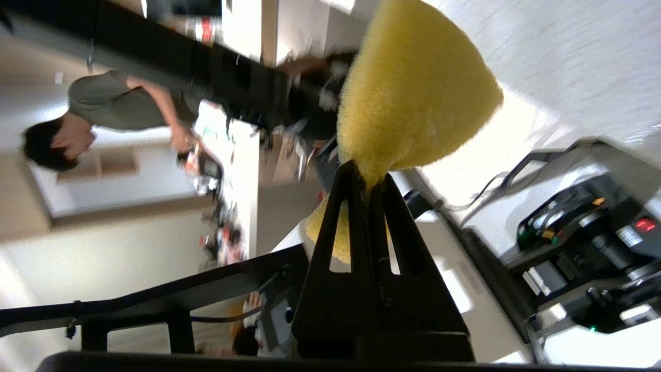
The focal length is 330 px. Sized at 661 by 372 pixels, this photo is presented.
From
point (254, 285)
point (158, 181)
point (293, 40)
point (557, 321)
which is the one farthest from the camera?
point (158, 181)

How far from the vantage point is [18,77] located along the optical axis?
8.884 ft

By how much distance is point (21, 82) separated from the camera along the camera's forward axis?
8.945ft

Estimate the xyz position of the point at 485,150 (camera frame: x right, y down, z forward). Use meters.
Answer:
(0.622, -0.143, 1.325)

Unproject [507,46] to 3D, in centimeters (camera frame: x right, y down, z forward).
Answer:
(15.6, -12.3, 28.9)

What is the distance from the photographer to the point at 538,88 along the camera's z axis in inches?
10.62

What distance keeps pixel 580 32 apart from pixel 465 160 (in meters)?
1.233

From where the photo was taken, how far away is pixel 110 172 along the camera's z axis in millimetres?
4844

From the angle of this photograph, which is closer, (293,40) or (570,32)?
(570,32)

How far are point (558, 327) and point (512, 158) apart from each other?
1.907 ft

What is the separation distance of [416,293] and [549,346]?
1128mm

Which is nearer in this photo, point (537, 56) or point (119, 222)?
point (537, 56)

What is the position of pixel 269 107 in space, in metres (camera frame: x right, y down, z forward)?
(-0.084, -0.109, 0.464)

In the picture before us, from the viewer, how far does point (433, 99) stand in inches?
4.54

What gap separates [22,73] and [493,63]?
3672 millimetres

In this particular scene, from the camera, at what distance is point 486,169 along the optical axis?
1.315 m

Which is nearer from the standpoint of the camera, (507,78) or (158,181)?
(507,78)

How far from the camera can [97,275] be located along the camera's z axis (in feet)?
11.066

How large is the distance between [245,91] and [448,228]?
316 mm

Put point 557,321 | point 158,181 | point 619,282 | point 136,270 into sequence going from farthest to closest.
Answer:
point 158,181 → point 136,270 → point 557,321 → point 619,282

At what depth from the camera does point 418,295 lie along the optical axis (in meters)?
0.081

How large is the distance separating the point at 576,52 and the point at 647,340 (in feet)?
2.714

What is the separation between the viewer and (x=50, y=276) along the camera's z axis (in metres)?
3.213
